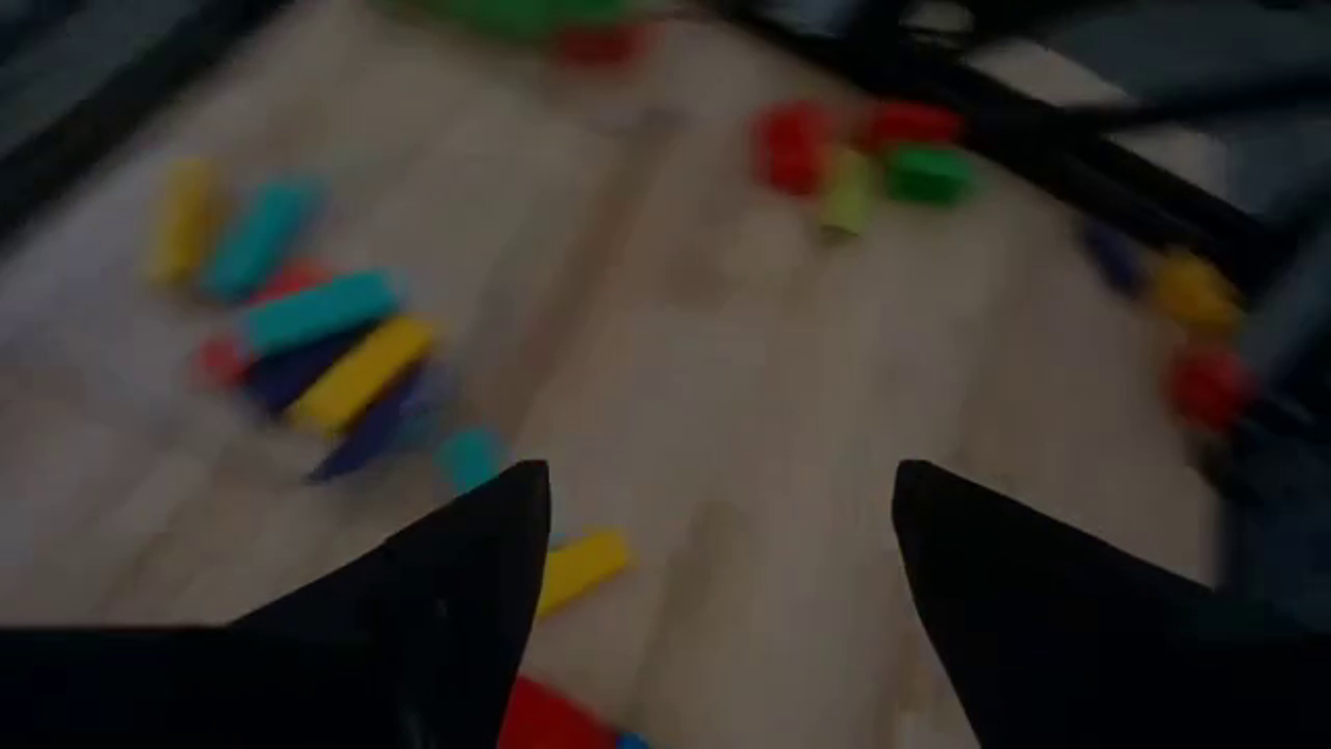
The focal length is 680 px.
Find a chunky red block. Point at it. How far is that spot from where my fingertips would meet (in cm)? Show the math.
Where the fingertips would meet: pixel (732, 498), depth: about 11.0 cm
Chunky red block: pixel (903, 121), depth: about 49.8 cm
Forward = object depth - fingertip depth = 49.8 - 11.0 = 38.8 cm
Right of the fingertips: about 16.3 cm
Down from the fingertips: about -21.1 cm
Straight-line distance = sqrt(forward^2 + right^2 + down^2) = sqrt(38.8^2 + 16.3^2 + (-21.1)^2) = 47.1 cm
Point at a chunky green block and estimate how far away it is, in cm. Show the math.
Position in the image: (930, 177)
Opposite edges: (886, 174), (972, 174)
Apparent size = 972 - 886 = 86 px
Physical size: about 6.2 cm
Distance from the camera = focal length * physical size / apparent size = 680 * 6.2 / 86 = 49.0 cm
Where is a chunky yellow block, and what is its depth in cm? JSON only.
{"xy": [192, 209], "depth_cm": 34.2}
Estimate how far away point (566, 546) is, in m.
0.35
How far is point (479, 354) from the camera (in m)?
0.38
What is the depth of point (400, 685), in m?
0.06
